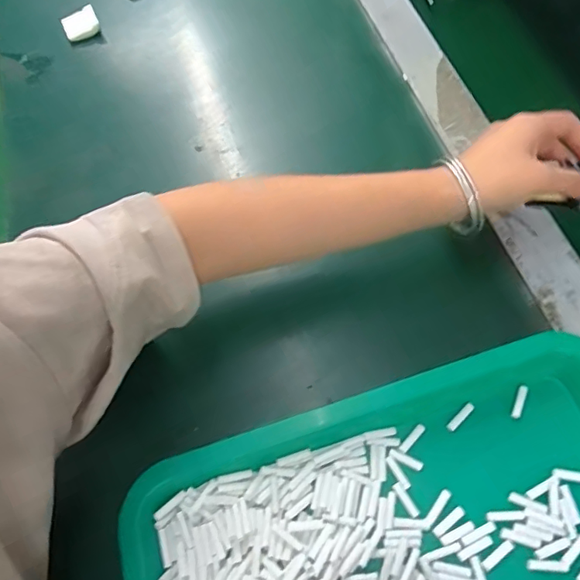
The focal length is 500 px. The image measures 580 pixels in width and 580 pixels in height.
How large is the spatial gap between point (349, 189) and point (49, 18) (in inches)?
17.93

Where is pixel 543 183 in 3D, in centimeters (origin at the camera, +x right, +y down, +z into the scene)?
(17.0, -7.1, 33.2)

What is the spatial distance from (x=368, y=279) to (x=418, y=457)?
0.172 m

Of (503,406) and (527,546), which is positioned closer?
(527,546)

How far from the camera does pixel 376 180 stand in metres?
0.331

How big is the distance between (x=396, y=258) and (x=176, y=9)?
379mm

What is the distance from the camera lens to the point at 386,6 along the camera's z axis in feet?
1.772

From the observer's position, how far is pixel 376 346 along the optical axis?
1.549 ft

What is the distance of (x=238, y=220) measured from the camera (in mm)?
324

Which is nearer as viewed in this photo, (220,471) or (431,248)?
(220,471)

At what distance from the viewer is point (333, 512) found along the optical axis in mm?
318

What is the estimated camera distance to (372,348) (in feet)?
1.552

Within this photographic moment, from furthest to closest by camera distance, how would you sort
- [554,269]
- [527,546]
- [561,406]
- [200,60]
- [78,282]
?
1. [200,60]
2. [554,269]
3. [561,406]
4. [527,546]
5. [78,282]

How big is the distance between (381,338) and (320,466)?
0.170 meters

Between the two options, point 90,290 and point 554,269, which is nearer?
point 90,290

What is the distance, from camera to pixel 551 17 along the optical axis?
38.72 inches

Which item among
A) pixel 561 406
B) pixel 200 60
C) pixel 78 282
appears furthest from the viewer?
pixel 200 60

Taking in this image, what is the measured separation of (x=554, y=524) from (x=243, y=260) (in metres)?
0.257

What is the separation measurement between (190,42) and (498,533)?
522 mm

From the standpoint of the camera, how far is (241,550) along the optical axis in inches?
12.44

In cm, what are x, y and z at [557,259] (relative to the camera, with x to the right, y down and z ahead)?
(21.4, -2.4, 39.4)

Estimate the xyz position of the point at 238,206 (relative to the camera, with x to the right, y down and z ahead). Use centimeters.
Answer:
(-3.2, -5.3, 32.0)

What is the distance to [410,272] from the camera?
45.1 centimetres
